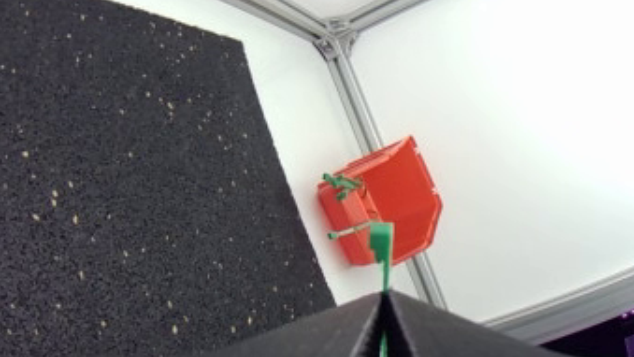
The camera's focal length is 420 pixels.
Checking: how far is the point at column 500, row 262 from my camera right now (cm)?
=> 79.6cm
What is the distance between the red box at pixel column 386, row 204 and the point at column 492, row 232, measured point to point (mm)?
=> 236mm
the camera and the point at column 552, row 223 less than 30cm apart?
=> no
